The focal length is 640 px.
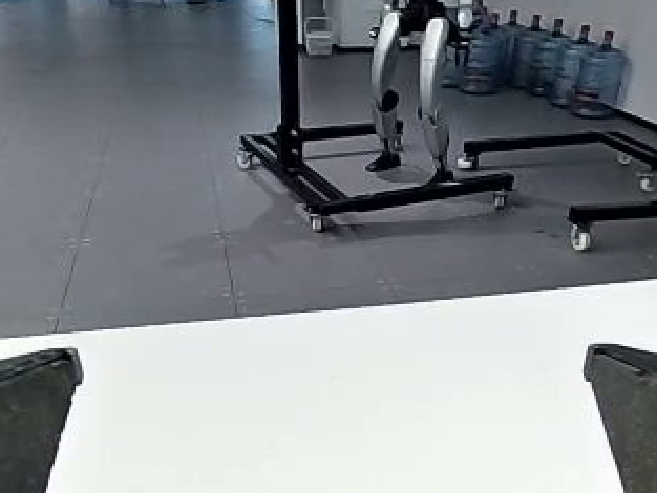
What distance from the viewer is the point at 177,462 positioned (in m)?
0.298

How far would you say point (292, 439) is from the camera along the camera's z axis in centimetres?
31.6

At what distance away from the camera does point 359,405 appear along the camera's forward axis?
34.2 cm

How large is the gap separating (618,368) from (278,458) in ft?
0.782

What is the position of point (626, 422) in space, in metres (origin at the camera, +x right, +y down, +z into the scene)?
(0.041, 0.024, 0.086)

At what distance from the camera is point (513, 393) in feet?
1.167

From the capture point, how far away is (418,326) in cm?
41.6

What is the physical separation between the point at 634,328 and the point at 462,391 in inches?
5.62

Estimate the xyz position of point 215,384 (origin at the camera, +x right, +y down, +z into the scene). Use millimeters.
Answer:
(-64, 79, 354)

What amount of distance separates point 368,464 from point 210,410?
92 millimetres

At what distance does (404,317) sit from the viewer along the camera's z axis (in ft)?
1.401

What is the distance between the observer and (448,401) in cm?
34.6

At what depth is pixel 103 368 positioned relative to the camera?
36.5 cm

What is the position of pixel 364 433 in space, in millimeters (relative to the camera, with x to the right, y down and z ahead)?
(19, 97, 321)

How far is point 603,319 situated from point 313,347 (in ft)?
0.650

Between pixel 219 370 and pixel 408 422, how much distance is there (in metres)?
0.115

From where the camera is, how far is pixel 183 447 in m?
0.307

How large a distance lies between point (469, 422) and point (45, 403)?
27.8 cm
